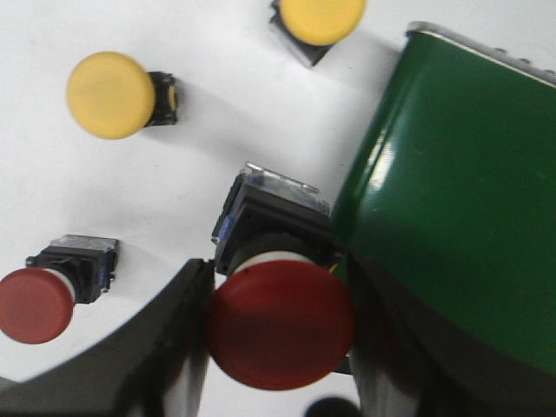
[request] Which way must the camera pan, left or right, for the yellow button seen at (110,91) to arrive at the middle of the frame?
A) right
B) left
[reply] B
[request] If the aim is to nudge the yellow button seen at (110,91) so it ends up nearer the red button seen at (281,319), should the gripper contact the yellow button seen at (110,91) on its right or left side from the camera's perspective?
A) right
B) left
[reply] B
